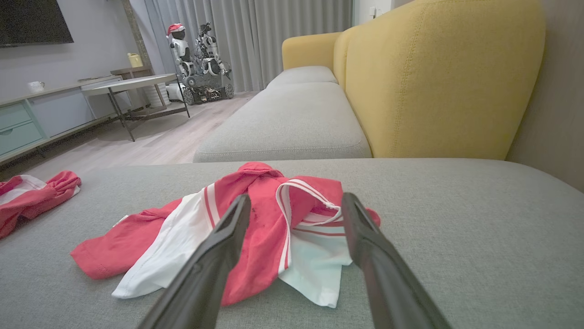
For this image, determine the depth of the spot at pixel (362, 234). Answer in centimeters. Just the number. 8.1
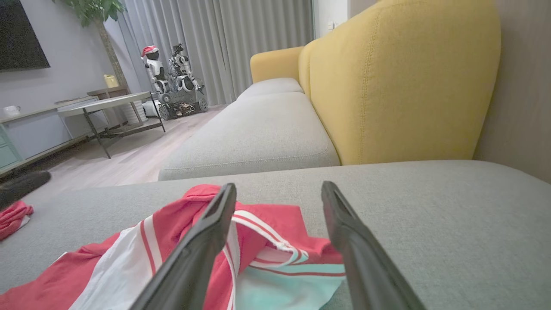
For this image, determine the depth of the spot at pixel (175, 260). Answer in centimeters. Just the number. 6.7
